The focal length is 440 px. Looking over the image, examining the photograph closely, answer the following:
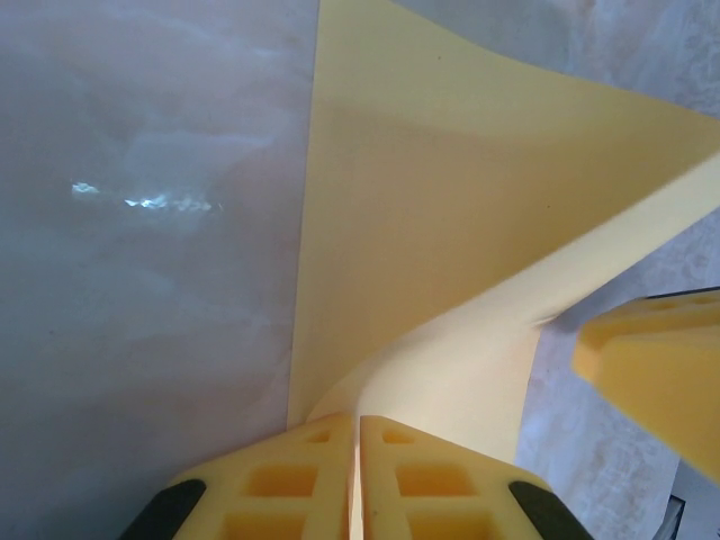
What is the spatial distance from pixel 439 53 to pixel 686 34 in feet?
0.546

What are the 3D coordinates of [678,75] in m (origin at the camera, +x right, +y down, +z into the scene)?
(0.141, -0.085, 0.189)

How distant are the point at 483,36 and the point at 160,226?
81 millimetres

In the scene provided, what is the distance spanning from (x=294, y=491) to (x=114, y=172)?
55 mm

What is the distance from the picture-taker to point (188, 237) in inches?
2.49

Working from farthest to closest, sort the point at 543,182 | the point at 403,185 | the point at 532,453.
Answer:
the point at 532,453 → the point at 543,182 → the point at 403,185

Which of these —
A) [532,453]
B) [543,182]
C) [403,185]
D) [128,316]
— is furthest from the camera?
[532,453]

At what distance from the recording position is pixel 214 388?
0.234ft

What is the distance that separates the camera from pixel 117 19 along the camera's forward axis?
0.052 metres

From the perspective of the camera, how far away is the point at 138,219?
5.8cm

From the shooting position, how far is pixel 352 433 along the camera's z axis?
83mm

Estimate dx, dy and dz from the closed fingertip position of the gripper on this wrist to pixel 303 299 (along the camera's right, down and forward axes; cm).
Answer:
(-1.0, -3.0, -1.5)

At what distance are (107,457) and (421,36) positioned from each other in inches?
3.48

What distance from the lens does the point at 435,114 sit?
8.9cm

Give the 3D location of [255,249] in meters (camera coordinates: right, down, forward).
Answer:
(-0.016, -0.004, 0.071)

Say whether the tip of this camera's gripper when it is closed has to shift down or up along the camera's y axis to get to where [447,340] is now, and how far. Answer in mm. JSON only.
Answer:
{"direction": "up", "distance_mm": 18}

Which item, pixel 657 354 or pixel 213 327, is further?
pixel 657 354

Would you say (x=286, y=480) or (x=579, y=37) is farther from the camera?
(x=579, y=37)

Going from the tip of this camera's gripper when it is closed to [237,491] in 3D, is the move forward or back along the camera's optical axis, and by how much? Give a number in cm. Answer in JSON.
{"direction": "back", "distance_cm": 3.2}

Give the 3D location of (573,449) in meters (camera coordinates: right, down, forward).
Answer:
(0.101, 0.081, 0.201)

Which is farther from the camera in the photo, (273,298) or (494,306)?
(494,306)

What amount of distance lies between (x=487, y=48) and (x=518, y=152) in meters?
0.024

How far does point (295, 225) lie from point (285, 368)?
0.026 metres

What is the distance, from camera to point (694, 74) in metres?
0.203

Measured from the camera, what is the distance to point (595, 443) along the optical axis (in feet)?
0.738

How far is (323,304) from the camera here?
3.21 inches

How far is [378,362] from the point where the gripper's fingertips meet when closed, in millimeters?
16
